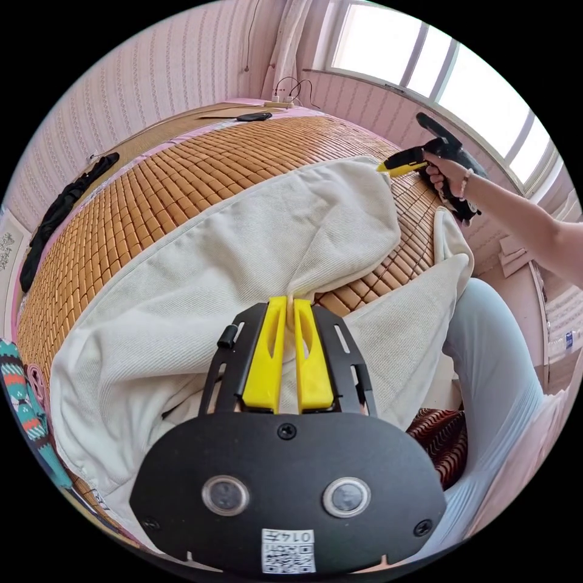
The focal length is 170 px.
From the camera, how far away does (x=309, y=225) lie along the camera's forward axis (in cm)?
25.2

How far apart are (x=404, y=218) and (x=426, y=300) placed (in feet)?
0.789

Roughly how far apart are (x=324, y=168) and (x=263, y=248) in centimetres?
27.3

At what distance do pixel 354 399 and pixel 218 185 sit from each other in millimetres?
404

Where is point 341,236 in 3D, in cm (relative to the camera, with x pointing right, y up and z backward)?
(7.2, 8.9, -23.4)

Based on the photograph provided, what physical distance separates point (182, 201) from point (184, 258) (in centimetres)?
16.5

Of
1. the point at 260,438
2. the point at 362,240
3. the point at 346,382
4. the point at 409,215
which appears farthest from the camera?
the point at 409,215

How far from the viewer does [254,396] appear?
0.062 meters

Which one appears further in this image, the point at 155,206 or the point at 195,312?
the point at 155,206

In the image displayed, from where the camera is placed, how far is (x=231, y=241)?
0.731ft

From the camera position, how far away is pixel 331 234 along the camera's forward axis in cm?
23.2

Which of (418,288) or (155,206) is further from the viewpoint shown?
(155,206)

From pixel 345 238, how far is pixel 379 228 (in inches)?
3.45

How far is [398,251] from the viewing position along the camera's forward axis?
0.268m

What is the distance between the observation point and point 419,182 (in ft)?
1.423

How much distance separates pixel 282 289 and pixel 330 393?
5.97 inches

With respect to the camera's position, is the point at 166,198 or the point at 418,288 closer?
the point at 418,288

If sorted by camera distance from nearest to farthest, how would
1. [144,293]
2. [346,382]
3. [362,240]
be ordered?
[346,382], [144,293], [362,240]

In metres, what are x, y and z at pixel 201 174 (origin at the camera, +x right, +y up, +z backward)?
(-0.214, 0.291, -0.307)

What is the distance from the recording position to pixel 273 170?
1.070 feet

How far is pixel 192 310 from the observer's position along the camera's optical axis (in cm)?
18.6

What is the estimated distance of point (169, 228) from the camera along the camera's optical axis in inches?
9.49

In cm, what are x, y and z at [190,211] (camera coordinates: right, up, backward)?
(-18.7, 15.9, -25.9)
